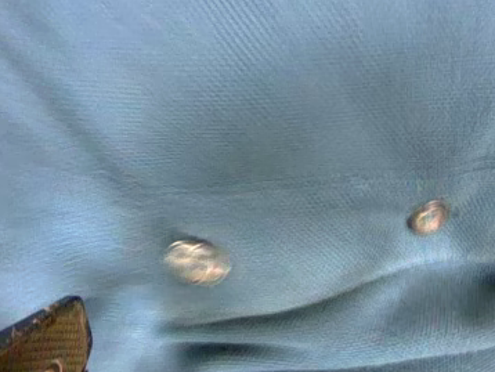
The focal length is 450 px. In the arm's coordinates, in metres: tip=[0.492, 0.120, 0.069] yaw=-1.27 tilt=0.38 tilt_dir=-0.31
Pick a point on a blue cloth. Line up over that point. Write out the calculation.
Blue cloth: at (291, 116)
Spot straight below the gripper: (271, 230)
Gap right in the picture ~ 0.008 m
Gap up in the picture ~ 0.042 m
Picture right, in the arm's axes = (cos(yaw), sin(yaw)) = (cos(-1.27), sin(-1.27)) = (0.296, -0.955)
Picture up, in the arm's axes = (-sin(yaw), cos(yaw)) = (0.955, 0.296)
Move = gap right * picture right + gap up * picture up = 0.008 * (0.296, -0.955) + 0.042 * (0.955, 0.296) = (0.042, 0.005) m
Goal = tip + move = (0.492, 0.120) + (0.042, 0.005) = (0.534, 0.125) m
Length of the move = sqrt(0.042**2 + 0.005**2) = 0.042 m
Lined up before the move (within 0.02 m)? 0.042 >= 0.02, so no
